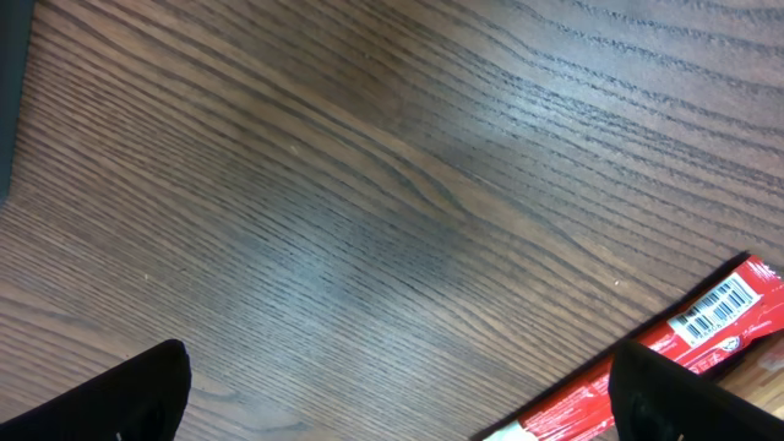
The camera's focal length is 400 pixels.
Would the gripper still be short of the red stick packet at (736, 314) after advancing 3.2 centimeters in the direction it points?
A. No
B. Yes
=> B
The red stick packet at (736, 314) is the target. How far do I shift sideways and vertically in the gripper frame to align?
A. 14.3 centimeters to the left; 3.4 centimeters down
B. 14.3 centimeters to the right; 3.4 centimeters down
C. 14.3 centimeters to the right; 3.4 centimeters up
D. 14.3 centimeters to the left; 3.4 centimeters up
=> B
